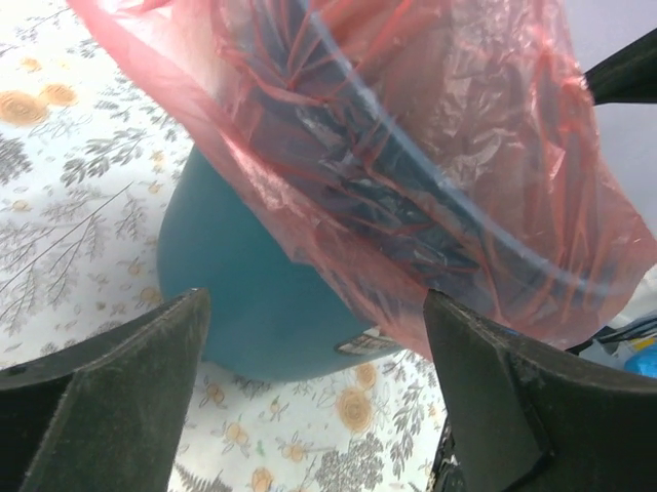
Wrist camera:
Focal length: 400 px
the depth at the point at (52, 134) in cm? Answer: The estimated depth of the point at (52, 134) from the camera is 35.3cm.
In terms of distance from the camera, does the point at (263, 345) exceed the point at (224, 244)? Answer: yep
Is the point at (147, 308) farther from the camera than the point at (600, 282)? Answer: yep
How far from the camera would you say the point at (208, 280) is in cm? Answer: The range from the camera to the point at (208, 280) is 24.1cm.
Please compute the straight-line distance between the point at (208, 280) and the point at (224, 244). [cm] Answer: As the crow flies, the point at (208, 280) to the point at (224, 244) is 3.6cm.
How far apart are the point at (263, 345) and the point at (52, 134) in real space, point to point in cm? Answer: The 3D distance between the point at (263, 345) and the point at (52, 134) comes to 27.9cm.
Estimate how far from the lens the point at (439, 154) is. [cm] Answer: The camera depth at the point at (439, 154) is 11.6cm.
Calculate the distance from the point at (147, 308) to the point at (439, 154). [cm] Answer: Going straight from the point at (147, 308) to the point at (439, 154) covers 28.6cm.
